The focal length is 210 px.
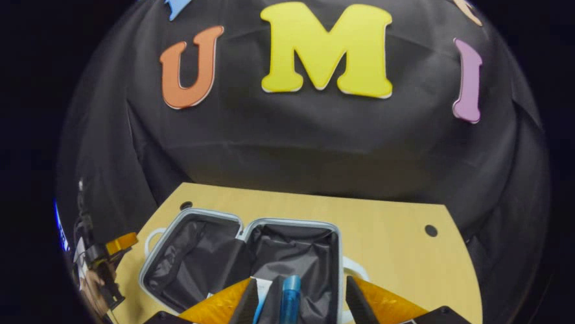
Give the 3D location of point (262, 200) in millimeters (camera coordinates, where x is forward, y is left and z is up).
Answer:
(716, 84, -146)

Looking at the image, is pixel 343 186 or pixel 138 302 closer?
pixel 138 302

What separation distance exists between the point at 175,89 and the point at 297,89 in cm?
41.6

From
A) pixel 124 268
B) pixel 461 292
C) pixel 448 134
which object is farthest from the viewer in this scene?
pixel 448 134

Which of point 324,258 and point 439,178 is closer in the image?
point 324,258

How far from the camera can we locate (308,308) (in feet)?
1.065

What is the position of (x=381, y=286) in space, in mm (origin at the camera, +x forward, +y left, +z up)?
(382, -224, -317)

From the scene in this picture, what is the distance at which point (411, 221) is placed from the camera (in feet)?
1.906

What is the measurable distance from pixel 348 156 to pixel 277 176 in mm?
254

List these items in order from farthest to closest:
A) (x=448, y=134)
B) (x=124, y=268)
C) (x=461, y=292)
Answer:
(x=448, y=134) > (x=124, y=268) > (x=461, y=292)

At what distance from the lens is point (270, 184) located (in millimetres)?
760

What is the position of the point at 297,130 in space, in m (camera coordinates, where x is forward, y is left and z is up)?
(0.651, -0.029, 0.110)

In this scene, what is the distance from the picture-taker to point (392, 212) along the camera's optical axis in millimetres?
629

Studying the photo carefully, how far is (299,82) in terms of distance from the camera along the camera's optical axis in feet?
1.904

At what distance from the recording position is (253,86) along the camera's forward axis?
0.606 m

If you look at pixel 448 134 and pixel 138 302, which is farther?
pixel 448 134

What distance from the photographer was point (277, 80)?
23.18 inches

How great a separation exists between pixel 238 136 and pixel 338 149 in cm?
32.1

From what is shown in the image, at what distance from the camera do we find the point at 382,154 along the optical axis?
642 millimetres

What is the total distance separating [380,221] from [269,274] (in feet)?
1.267

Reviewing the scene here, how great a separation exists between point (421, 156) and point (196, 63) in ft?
2.648

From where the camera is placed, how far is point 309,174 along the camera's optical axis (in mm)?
715

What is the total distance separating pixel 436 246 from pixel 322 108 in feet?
1.895
